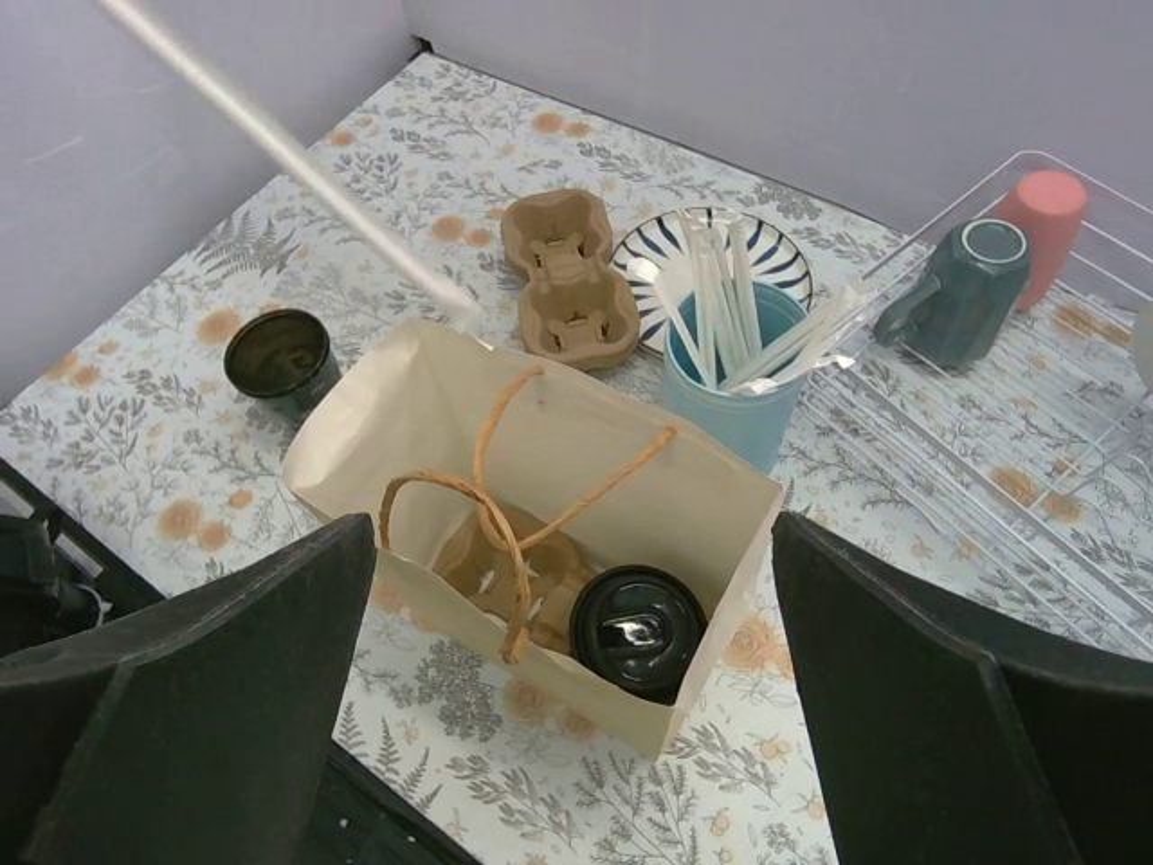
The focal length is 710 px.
Operator: Moving rightward in the image from the pink cup at (1047, 206), is the gripper heading away from or toward the black-lidded coffee cup at (281, 364)?
Robot: Away from
Operator: If the black-lidded coffee cup at (281, 364) started tipping sideways toward the green mug at (950, 319), which side of the black-lidded coffee cup at (281, 364), right or left as the camera sees it, would need a brace?
Robot: Right
Operator: Is it false that the green mug at (950, 319) sits right of the photo's centre?
Robot: No
